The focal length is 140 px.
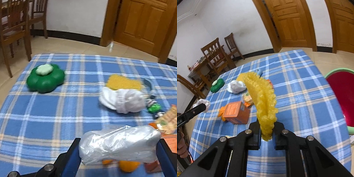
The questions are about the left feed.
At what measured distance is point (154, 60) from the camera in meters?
1.743

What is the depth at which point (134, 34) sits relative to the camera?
6.261ft

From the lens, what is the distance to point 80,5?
1721 millimetres

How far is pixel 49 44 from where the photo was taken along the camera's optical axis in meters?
1.973

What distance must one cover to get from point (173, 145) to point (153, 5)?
2010 millimetres

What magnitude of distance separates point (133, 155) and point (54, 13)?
2.329 m

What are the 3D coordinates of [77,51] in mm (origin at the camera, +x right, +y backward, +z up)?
(-161, -1783, 500)

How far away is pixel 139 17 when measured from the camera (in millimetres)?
1726

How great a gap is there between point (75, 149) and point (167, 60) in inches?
76.21

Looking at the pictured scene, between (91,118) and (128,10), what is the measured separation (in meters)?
2.041

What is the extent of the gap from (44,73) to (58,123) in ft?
0.399

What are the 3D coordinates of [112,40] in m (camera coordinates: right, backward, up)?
(0.368, -2.135, 0.806)

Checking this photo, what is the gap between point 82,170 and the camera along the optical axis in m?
0.170

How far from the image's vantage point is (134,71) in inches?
15.05

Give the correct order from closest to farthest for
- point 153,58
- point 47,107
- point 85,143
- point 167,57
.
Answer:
point 85,143 → point 47,107 → point 167,57 → point 153,58

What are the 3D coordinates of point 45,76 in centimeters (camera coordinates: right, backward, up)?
(-9.9, -29.6, 2.8)

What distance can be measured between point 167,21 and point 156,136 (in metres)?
1.979

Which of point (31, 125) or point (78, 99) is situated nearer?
point (31, 125)

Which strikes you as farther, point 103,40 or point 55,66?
point 103,40

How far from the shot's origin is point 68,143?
0.204m

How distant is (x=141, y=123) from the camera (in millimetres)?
234

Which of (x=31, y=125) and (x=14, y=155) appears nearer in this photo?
(x=14, y=155)

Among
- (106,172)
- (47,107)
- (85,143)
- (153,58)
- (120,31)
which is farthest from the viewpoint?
(120,31)
